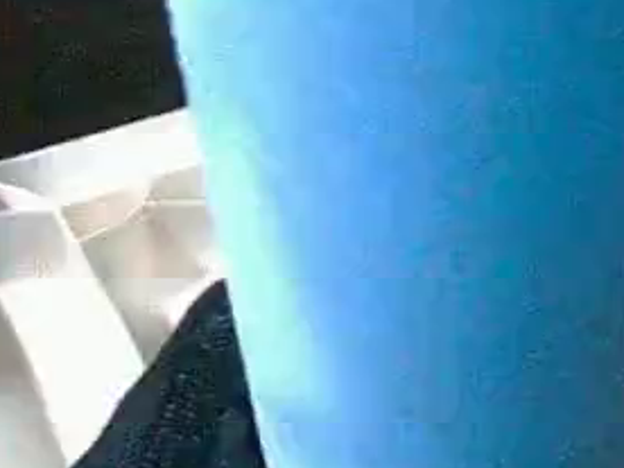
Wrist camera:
In camera coordinates, point column 532, row 182 has a depth of 44 millimetres.
The leg at column 550, row 116 lies at a distance from point column 426, row 105 of about 6 millimetres.
The photo places point column 518, row 21 at a depth of 39 millimetres.
The camera depth at the leg at column 550, row 116 is 41 millimetres.
